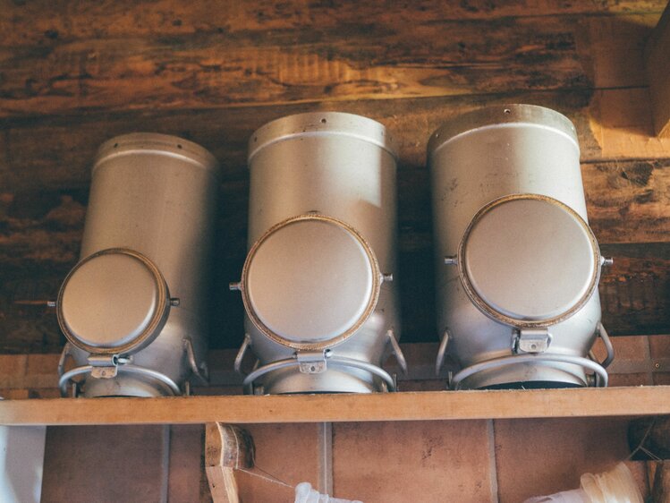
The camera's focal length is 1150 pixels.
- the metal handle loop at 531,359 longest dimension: 0.24 m
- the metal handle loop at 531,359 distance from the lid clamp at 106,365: 0.72 m
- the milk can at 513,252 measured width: 0.27 m
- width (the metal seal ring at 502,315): 0.23 m
